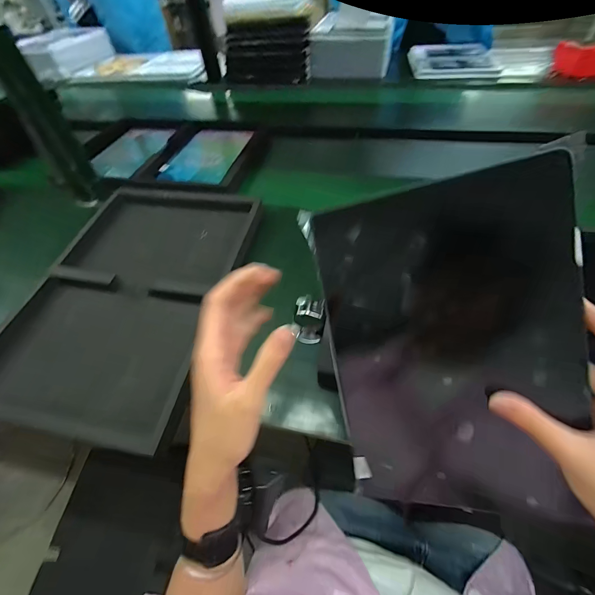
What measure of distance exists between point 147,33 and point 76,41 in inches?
16.67

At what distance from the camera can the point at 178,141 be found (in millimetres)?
779

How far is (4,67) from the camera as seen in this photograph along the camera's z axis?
1.562 feet

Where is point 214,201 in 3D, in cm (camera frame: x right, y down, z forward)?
(-16.1, -18.7, 60.3)

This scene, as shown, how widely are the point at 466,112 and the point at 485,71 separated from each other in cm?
13.5

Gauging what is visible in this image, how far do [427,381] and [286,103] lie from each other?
1.124 meters

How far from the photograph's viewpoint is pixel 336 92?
112.3 centimetres

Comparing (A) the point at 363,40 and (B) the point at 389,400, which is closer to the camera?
(B) the point at 389,400

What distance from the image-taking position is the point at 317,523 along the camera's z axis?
433 mm

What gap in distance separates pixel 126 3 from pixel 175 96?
495 mm

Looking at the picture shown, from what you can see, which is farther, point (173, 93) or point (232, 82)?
point (173, 93)

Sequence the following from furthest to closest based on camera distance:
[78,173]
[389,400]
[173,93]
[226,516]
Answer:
[173,93], [78,173], [389,400], [226,516]

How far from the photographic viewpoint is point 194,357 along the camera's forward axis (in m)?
0.222

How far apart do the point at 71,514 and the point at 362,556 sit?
66.1 centimetres

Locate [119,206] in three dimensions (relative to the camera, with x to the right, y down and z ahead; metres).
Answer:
(-0.342, -0.175, 0.596)

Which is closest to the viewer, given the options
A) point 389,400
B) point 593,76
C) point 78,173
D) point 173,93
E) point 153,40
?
point 389,400

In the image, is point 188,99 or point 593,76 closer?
point 593,76

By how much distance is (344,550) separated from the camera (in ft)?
1.249

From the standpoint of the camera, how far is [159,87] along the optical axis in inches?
57.10

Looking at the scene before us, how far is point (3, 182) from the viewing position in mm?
698

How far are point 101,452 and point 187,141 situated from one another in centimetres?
75.9

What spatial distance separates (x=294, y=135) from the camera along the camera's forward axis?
800mm

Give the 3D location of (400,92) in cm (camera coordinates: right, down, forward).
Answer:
(35.5, -70.9, 107.4)
